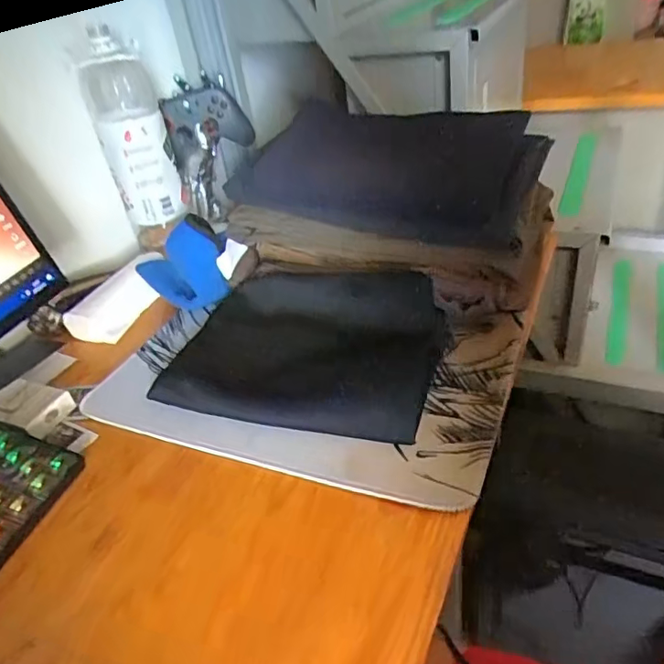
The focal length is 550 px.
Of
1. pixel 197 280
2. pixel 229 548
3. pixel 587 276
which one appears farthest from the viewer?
pixel 587 276

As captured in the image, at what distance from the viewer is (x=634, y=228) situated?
4.466ft

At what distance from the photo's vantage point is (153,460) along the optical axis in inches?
20.50

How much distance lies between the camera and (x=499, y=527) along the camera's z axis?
1062 millimetres

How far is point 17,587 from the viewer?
0.419m

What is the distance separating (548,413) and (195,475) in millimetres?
719

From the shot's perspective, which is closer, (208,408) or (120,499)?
(120,499)

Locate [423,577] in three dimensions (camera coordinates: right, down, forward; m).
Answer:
(0.065, 0.174, 0.393)

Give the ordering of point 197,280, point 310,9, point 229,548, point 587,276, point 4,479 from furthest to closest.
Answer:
point 587,276 → point 310,9 → point 197,280 → point 4,479 → point 229,548

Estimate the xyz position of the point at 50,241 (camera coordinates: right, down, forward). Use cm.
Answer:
(-36.8, -11.8, 72.5)

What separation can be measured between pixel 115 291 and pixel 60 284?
0.387ft

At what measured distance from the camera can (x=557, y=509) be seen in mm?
1039

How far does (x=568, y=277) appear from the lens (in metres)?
0.943

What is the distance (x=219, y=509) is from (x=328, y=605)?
0.129 meters

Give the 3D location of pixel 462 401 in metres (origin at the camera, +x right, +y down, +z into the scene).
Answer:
(0.123, 0.066, 0.522)

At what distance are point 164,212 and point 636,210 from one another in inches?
43.19

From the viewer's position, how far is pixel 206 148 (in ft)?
2.628

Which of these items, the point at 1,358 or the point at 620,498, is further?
the point at 620,498

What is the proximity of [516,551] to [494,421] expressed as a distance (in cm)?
70.2

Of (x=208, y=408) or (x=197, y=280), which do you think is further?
(x=197, y=280)

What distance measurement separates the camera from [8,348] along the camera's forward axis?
0.698m

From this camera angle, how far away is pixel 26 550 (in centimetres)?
44.2

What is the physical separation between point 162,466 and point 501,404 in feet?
1.054
